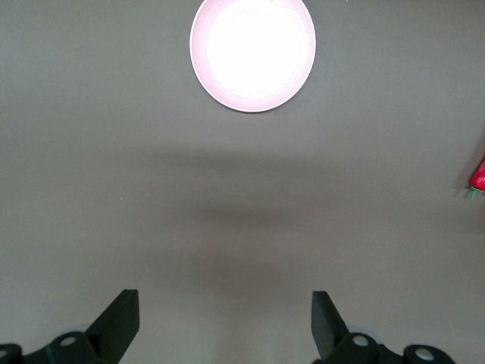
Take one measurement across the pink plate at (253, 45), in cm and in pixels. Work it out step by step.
Physical size ≈ 19.4 cm
Edges: (191, 56), (314, 56)
Apparent size = 314 - 191 = 123 px
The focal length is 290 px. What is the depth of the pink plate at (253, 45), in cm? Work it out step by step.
Distance = focal length × physical size / apparent size = 290 × 19.4 / 123 = 45.7 cm
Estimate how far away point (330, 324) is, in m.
0.116
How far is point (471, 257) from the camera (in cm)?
55.4
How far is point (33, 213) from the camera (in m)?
0.559
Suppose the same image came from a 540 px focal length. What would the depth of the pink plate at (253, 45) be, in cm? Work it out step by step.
Distance = focal length × physical size / apparent size = 540 × 19.4 / 123 = 85.2 cm
